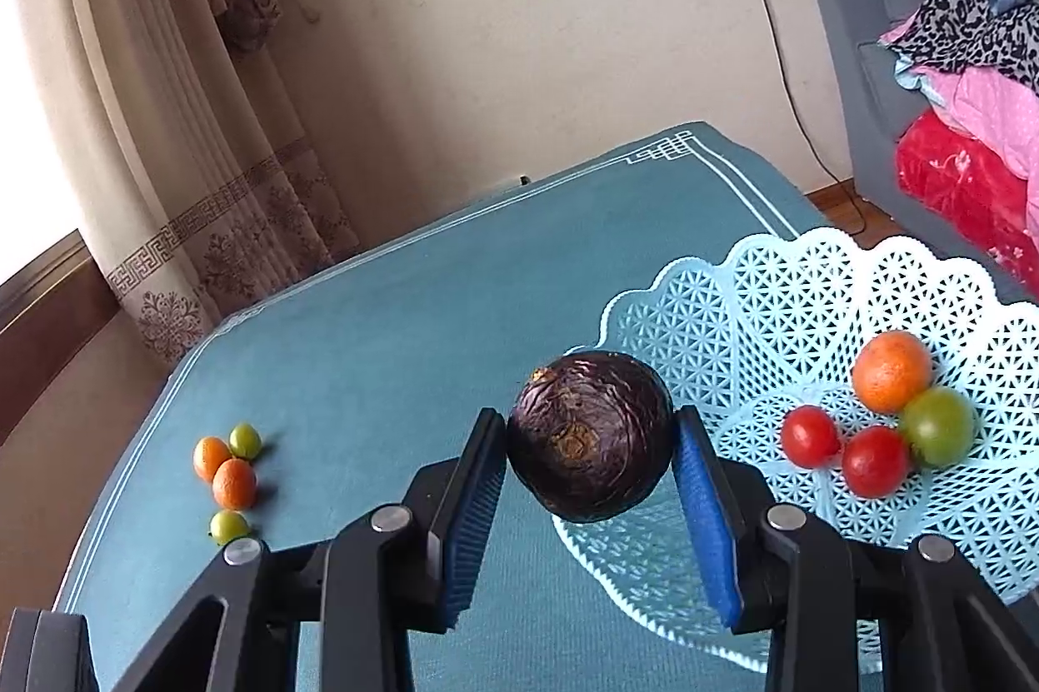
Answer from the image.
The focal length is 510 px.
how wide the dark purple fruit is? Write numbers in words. four centimetres
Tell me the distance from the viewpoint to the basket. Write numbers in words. thirteen centimetres
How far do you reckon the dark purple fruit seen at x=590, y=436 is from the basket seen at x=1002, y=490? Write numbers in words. sixteen centimetres
